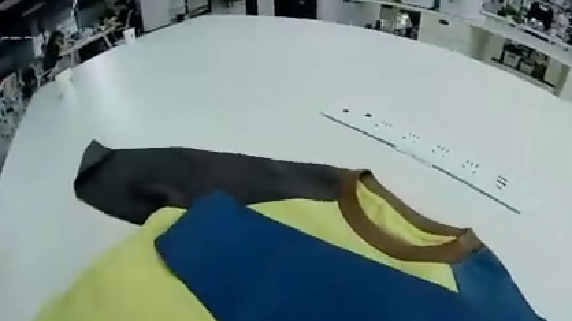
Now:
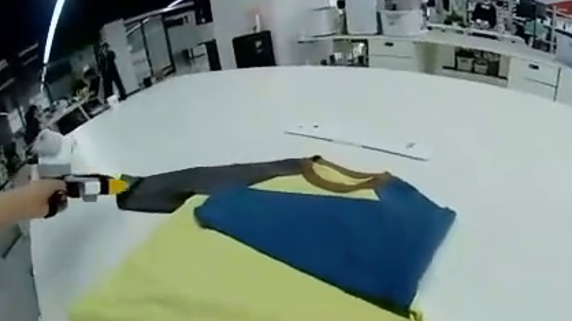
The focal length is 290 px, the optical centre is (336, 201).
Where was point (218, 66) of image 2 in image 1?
[255, 11]
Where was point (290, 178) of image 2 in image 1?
[318, 206]
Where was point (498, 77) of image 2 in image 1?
[545, 82]
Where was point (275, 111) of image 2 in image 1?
[310, 78]
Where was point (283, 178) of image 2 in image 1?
[307, 203]
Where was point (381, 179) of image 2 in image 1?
[462, 245]
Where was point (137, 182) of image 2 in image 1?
[106, 157]
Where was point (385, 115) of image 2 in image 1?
[458, 118]
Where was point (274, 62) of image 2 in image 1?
[315, 16]
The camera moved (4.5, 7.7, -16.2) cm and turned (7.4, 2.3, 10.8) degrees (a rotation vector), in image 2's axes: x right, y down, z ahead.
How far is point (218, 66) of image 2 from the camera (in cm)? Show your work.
In image 1: (255, 11)
Lens distortion: too large to triangulate
Estimated depth ≈ 323.9 cm
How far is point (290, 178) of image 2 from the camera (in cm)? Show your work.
In image 1: (318, 206)
Lens distortion: small
Corrected for the turn = (318, 206) rotated by (-7.4, -2.3, -10.8) degrees = (311, 248)
Parallax in y = 248 - 178 = 70 px
Pixels from centre = 248 - 201 = 47 px
Depth = (focal length * move down - pixels from centre * move ahead) / parallax = (290 * 7.7 - 47 * (-16.2)) / 70 = (2233 - (-761.4)) / 70 = 2994.4 / 70 = 42.8 cm
